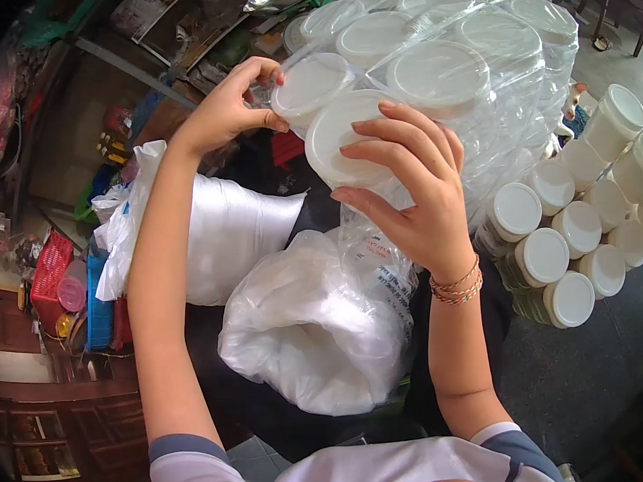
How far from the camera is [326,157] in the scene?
8.45 inches

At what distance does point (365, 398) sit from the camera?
0.402 m

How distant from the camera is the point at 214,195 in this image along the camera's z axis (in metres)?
0.749

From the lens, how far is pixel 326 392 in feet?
1.476

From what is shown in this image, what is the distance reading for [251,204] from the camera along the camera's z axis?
0.846 m

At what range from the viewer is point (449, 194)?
0.176 m

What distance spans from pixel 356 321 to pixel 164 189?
1.017 feet

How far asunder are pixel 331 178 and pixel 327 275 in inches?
9.34

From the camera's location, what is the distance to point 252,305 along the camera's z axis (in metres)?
0.428

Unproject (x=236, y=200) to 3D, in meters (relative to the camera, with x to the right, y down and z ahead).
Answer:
(-0.268, -0.129, 0.799)

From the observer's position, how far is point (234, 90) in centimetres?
23.9

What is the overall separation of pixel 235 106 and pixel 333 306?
299mm

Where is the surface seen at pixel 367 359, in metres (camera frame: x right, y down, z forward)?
(0.069, 0.184, 0.376)

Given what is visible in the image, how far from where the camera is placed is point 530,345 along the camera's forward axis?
57.7cm

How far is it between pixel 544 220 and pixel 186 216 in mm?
567

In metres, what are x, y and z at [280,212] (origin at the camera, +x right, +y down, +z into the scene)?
(-0.151, -0.107, 0.974)

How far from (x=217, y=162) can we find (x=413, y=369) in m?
1.070
